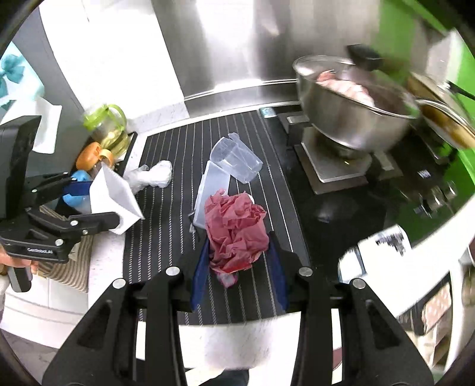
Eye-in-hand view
Q1. In terms of distance to the camera, which is greater: the pink paper or the steel pot at (355,125)?
[1] the steel pot
[2] the pink paper
A1. 1

Q2. Tell me how wide the pink paper is.
[1] 0.024 m
[2] 0.038 m
[3] 0.060 m
[4] 0.094 m
A2. 2

Q3. Estimate how far the pink paper at (238,237) lies from the steel pot at (355,125) in the physical scene.
[1] 0.614 m
[2] 1.065 m
[3] 0.355 m
[4] 0.205 m
A3. 4

